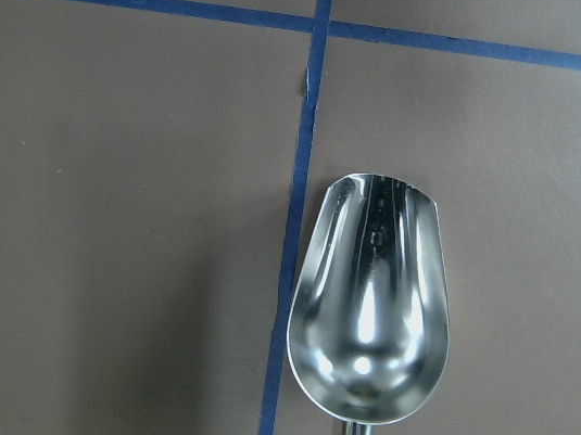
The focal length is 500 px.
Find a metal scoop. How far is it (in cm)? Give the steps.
Position in the image: (371, 294)
Edges: (295, 286), (449, 320)
Apparent span = sqrt((449 - 295)^2 + (320 - 286)^2) = 158 px
Physical span ≈ 9.9 cm
Depth = focal length * physical span / apparent span = 500 * 9.9 / 158 = 31.3 cm
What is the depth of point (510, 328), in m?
0.341
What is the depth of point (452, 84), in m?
0.335
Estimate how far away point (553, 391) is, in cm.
34.3
